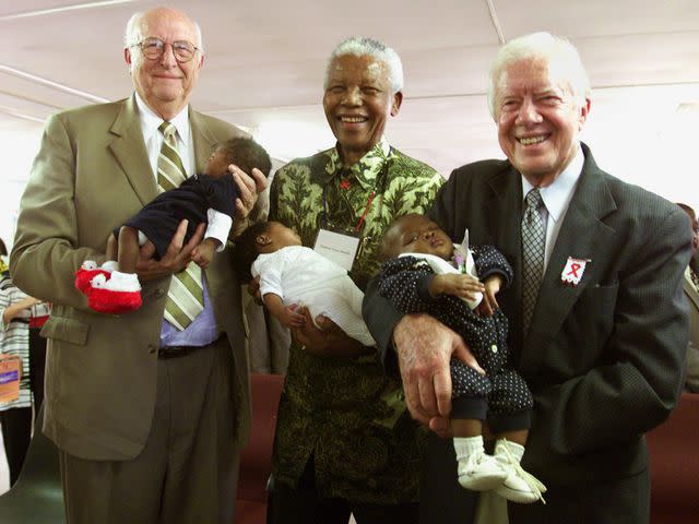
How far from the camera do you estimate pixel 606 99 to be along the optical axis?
6.36 meters

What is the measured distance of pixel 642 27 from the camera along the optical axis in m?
4.49

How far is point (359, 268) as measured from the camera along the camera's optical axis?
2012 millimetres

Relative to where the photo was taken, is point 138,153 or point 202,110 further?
point 202,110

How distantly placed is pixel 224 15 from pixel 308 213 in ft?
9.30

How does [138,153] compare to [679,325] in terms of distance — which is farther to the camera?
[138,153]

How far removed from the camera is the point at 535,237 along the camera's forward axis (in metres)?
1.58

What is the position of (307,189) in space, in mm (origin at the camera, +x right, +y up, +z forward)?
(-138, 239, 2102)

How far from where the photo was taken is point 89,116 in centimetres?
191

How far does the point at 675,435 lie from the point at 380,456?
1617 mm

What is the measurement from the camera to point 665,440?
282 centimetres

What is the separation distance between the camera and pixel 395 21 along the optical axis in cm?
439

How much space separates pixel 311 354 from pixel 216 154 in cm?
69

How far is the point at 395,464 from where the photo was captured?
1918 millimetres

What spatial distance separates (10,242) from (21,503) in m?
10.2

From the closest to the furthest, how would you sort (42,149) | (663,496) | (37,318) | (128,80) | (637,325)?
(637,325)
(42,149)
(663,496)
(37,318)
(128,80)

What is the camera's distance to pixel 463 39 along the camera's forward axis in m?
4.74

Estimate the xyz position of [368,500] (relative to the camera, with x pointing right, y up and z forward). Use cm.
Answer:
(6, -71, 191)

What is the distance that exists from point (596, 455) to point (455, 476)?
36cm

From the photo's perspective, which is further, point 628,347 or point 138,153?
point 138,153

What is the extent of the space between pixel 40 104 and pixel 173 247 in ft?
20.2

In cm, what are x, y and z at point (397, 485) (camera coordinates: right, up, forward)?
(14, -67, 191)

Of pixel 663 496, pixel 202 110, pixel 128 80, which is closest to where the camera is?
pixel 663 496
